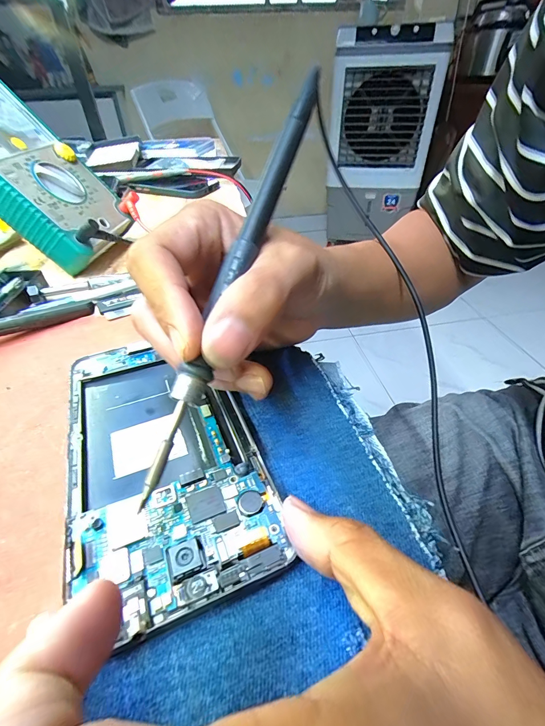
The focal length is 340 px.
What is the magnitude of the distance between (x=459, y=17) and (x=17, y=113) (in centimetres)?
227.5

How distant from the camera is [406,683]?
6.5 cm

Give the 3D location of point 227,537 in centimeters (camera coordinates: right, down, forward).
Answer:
(-1.6, 6.3, 12.4)

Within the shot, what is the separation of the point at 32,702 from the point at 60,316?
23.7 centimetres

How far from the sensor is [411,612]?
81 mm

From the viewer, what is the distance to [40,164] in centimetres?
30.6

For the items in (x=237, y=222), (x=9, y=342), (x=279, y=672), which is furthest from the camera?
(x=9, y=342)

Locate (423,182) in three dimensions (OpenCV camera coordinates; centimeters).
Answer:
(79.9, -95.9, 182.6)

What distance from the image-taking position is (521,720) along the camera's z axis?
6.4 centimetres

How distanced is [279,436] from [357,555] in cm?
7.3

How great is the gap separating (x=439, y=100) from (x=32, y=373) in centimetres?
212.5

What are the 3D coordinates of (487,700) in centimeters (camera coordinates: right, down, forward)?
(4.0, 6.4, 6.5)

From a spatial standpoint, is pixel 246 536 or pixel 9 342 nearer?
pixel 246 536

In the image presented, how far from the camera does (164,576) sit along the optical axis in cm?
11.5

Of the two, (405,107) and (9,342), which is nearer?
(9,342)

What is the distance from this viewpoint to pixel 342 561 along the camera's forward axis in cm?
9.8

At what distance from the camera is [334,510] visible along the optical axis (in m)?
0.136

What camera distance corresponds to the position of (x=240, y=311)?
0.402ft

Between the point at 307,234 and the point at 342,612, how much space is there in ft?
8.061

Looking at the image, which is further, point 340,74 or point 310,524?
point 340,74

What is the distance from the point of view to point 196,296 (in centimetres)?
16.8

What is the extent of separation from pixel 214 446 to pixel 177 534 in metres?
0.039

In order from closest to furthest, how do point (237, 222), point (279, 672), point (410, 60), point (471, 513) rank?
point (279, 672)
point (237, 222)
point (471, 513)
point (410, 60)
